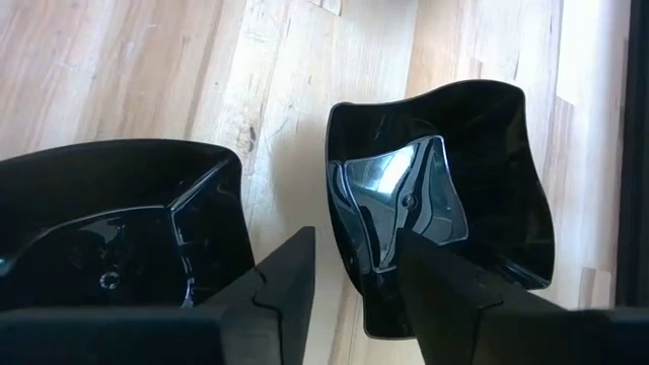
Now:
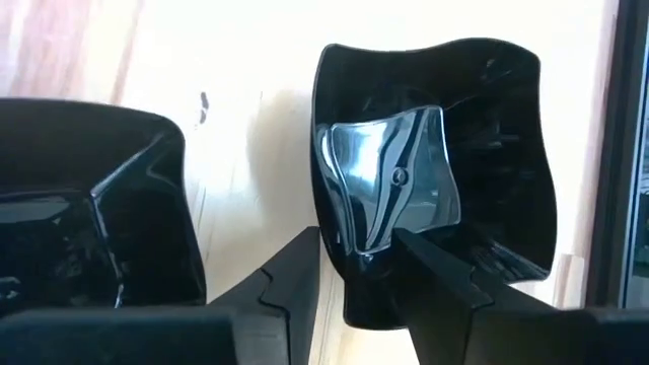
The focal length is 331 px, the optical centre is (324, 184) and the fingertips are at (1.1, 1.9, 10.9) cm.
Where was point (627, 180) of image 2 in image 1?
out of view
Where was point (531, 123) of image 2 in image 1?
[521, 145]
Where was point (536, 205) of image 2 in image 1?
[534, 219]
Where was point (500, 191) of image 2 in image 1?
[500, 208]
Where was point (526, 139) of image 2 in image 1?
[518, 160]
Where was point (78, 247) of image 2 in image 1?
[160, 252]
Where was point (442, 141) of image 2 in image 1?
[445, 167]
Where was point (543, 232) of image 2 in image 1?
[542, 244]
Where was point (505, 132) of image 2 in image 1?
[499, 155]
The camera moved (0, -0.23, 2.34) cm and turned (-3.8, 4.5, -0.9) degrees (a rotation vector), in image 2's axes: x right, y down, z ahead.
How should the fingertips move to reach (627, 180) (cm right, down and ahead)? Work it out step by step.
Same point in image 1: out of view, so can't triangulate
Estimated depth ≈ 25.1 cm
Right of the camera ≈ 23.3 cm
Down from the camera ≈ -0.2 cm
From the fingertips = (right, down, depth) - fingertips = (23.3, -0.2, 25.1) - (1.1, 1.9, 10.9) = (22.2, -2.1, 14.2) cm
Between the fingers? no
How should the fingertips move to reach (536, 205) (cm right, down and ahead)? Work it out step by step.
Same point in image 1: (534, 219)
Lens distortion: small
Without the rotation = (534, 219) rotated by (3.8, -4.5, 0.9) degrees = (498, 199)
Disparity in x = 498 - 536 = -38 px
Pixels from centre = 498 - 324 = 174 px
Depth = (focal length · move right - pixels from centre · move ahead) / disparity = (331 · 0 - 174 · 2.34) / (-38) = (0 - 407.16) / (-38) = -407.16 / (-38) = 10.7 cm
Right of the camera = (x - centre x) · depth / focal length = (536 - 324) · 10.7 / 331 = 6.9 cm
Down from the camera = (y - centre y) · depth / focal length = (205 - 184) · 10.7 / 331 = 0.7 cm
From the fingertips = (right, down, depth) - fingertips = (6.9, 0.7, 10.7) - (1.1, 1.9, 10.9) = (5.8, -1.2, -0.2) cm
Between the fingers? no
